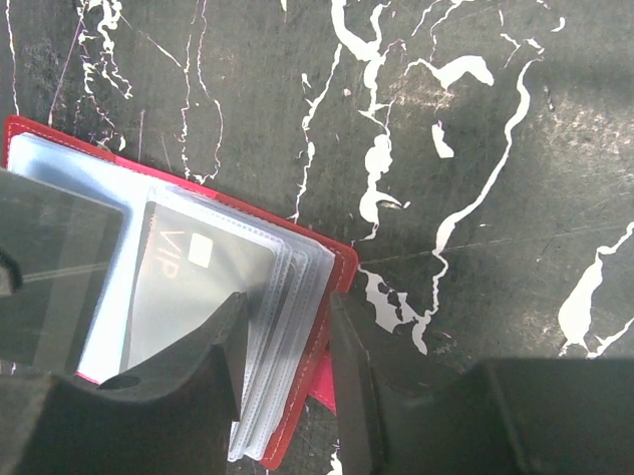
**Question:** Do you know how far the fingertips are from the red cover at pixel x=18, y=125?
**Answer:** about 14.3 centimeters

